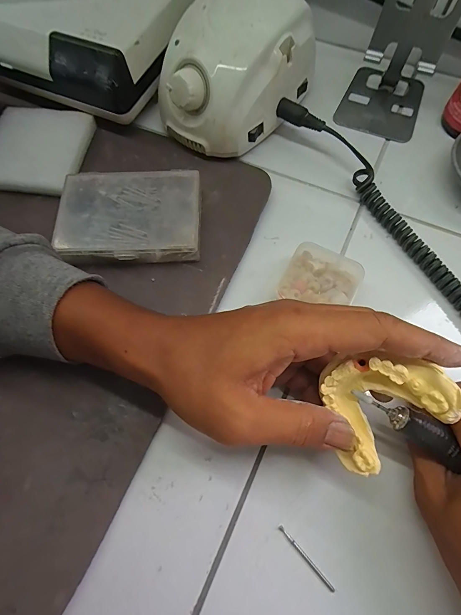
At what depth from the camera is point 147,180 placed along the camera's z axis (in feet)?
0.867

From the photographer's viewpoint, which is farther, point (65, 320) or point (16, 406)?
point (16, 406)

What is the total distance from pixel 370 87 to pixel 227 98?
0.178m

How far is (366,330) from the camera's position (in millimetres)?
158

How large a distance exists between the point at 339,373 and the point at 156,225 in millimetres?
184

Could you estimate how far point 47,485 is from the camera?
209 millimetres

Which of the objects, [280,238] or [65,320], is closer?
[65,320]

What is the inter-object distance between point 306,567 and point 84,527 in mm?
145

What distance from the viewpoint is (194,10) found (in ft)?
0.836

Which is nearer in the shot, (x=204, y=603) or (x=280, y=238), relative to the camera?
(x=204, y=603)

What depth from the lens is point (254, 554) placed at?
19.5cm

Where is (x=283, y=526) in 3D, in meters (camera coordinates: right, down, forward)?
(0.034, 0.142, 0.199)

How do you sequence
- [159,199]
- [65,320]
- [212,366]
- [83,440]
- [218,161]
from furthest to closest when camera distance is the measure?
[218,161], [159,199], [83,440], [65,320], [212,366]

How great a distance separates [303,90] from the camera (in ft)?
0.984

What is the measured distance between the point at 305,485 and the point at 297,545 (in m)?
0.034

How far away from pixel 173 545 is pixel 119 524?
0.038 m

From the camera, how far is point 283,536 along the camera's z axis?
0.197m

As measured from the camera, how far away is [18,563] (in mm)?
196

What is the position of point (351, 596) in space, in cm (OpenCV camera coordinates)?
(7.3, 17.5, 18.6)

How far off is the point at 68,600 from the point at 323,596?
15.6cm

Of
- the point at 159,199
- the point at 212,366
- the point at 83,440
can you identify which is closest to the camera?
the point at 212,366

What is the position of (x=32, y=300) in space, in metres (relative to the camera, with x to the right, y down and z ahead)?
(-0.120, -0.004, 0.187)

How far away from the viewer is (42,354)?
0.698ft
